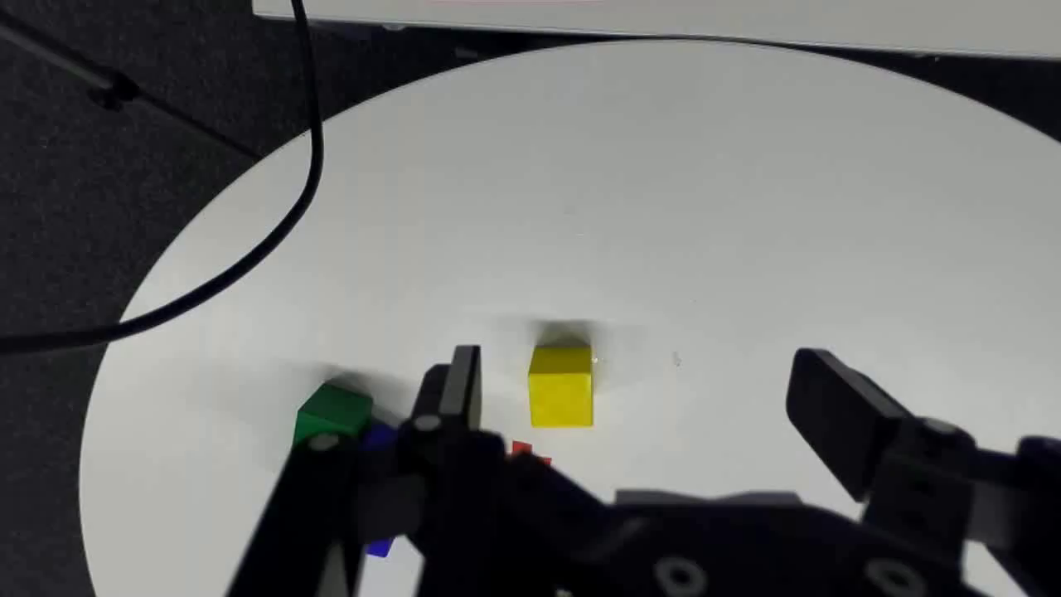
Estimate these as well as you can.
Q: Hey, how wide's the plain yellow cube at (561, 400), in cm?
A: About 4.9 centimetres
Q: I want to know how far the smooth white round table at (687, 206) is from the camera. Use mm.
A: About 436 millimetres
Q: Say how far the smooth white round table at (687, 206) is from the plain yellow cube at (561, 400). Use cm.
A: About 17.9 centimetres
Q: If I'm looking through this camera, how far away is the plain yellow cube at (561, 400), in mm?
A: About 446 millimetres
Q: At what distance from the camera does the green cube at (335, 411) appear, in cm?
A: About 49.4 centimetres
